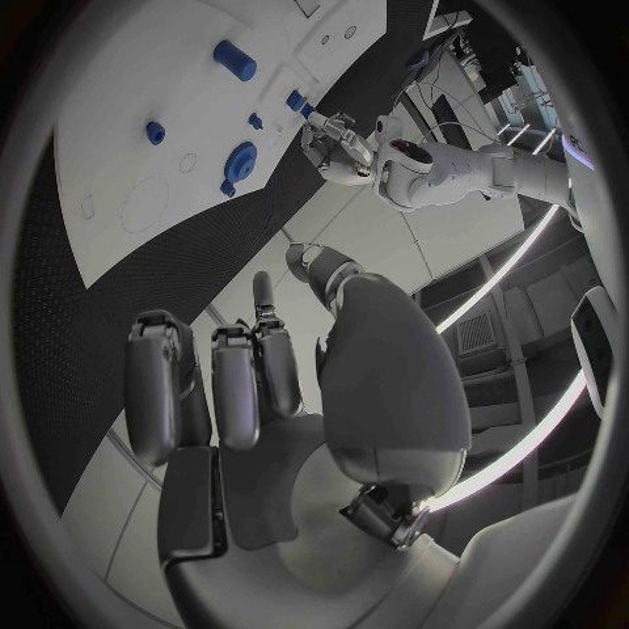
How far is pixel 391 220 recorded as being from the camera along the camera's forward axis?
39.87 inches

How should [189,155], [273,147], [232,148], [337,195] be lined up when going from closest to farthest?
[189,155]
[232,148]
[273,147]
[337,195]

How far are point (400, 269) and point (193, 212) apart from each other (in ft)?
3.953

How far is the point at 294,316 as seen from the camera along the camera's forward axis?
106.0cm

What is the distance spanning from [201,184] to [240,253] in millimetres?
435

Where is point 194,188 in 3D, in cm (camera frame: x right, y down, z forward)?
(-14.9, -13.3, 18.1)

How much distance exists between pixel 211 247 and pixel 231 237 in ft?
0.259

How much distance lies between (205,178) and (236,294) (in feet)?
2.921

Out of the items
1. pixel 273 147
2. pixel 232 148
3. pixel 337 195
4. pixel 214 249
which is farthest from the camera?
pixel 337 195

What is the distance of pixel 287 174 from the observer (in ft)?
1.419

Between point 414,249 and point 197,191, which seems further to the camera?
point 414,249

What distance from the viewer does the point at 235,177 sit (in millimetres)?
223

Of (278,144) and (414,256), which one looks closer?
(278,144)

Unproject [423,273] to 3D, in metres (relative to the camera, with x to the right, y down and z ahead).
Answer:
(0.820, -0.234, 1.084)

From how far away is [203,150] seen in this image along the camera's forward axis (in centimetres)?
14.7

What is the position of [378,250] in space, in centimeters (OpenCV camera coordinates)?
(46.0, -33.5, 108.7)

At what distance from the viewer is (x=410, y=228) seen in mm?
1017

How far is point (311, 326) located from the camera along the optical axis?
1.077 metres

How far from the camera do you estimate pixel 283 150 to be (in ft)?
0.980

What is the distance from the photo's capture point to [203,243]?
31.9 cm

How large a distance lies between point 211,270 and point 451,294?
292.2 cm

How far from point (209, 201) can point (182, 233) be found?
6.1cm

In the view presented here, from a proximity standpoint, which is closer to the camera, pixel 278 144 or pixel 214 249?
pixel 278 144
